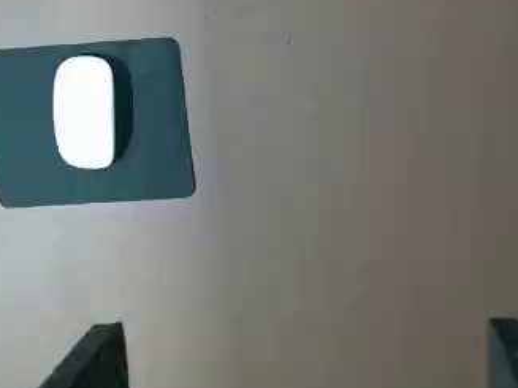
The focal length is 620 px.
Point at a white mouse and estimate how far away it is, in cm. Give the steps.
Position in the image: (84, 79)
Endpoints: (83, 56), (83, 168)
Span in pixels = 168 - 56 = 112 px
True span: about 11.1 cm
Depth = focal length * true span / span in pixels = 620 * 11.1 / 112 = 61.4 cm
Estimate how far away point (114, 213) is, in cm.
62.9
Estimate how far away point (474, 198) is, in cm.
61.7
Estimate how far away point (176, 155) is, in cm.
61.8
